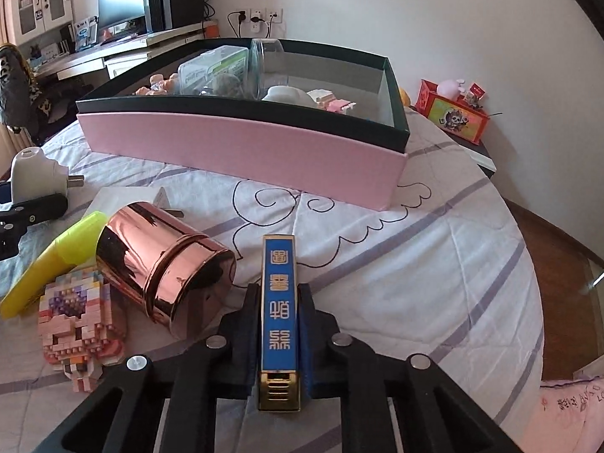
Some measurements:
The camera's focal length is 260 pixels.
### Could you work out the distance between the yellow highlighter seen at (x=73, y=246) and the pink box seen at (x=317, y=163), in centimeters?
14.3 cm.

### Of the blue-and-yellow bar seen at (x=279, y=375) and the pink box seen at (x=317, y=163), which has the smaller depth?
The blue-and-yellow bar.

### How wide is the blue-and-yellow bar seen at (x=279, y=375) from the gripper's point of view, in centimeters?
1.3 cm.

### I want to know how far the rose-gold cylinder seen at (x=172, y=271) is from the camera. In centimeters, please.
8.8 cm.

